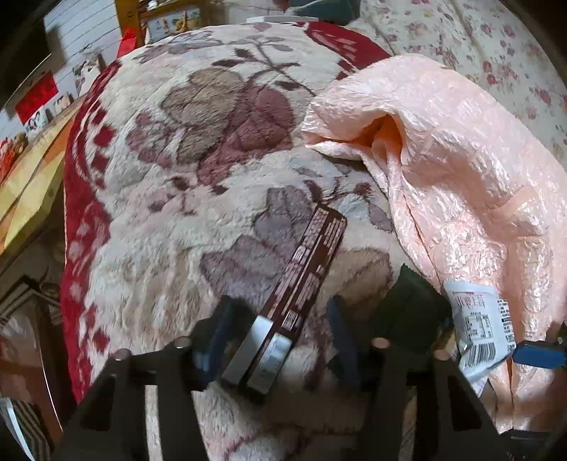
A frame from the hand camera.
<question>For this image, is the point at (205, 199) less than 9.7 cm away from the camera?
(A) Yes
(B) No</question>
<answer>B</answer>
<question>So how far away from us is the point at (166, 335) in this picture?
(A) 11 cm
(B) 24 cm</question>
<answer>A</answer>
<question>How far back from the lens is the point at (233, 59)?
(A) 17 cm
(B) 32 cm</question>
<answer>A</answer>
